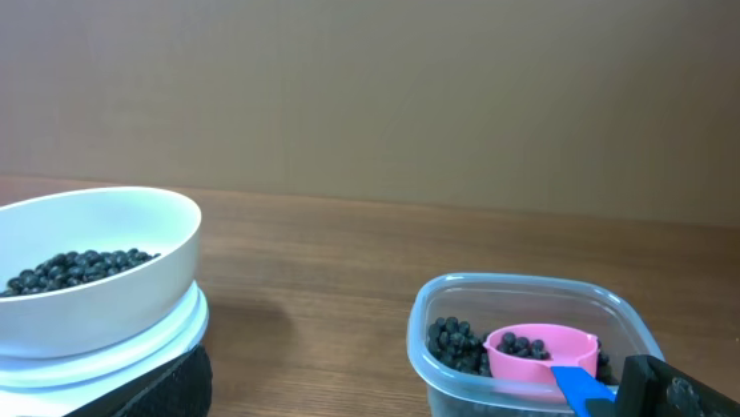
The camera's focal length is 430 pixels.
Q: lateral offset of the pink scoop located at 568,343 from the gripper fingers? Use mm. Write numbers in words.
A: right: one hundred eight millimetres
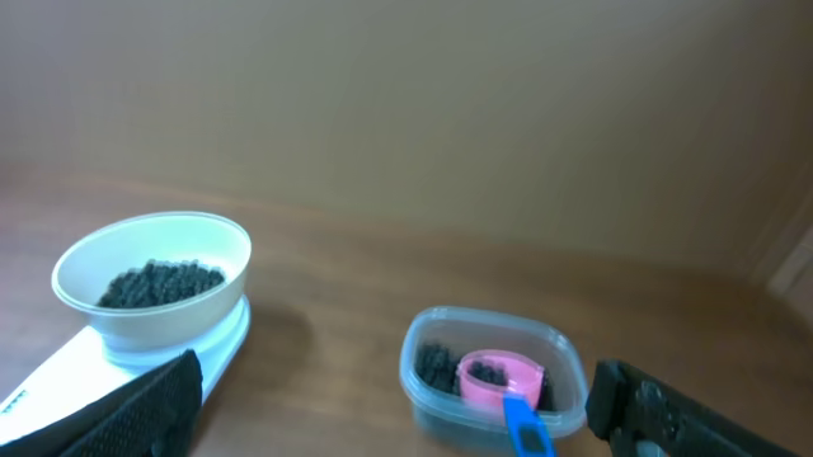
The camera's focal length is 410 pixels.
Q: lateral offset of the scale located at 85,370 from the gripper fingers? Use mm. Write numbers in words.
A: left: two hundred eighty-nine millimetres
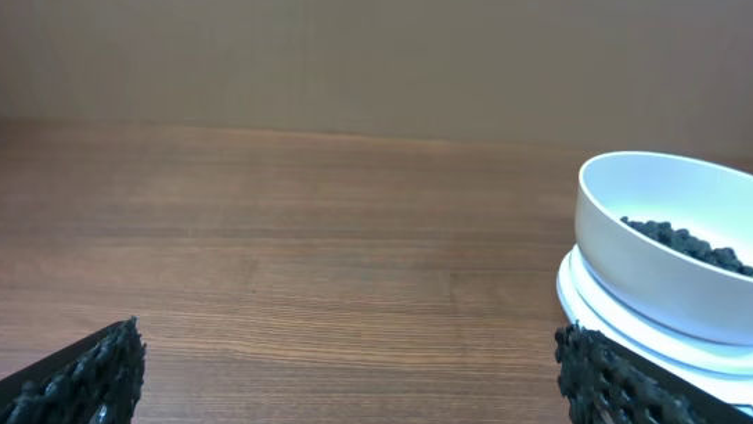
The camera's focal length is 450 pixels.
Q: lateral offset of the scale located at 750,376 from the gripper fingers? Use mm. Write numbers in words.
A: right: two hundred thirty-eight millimetres
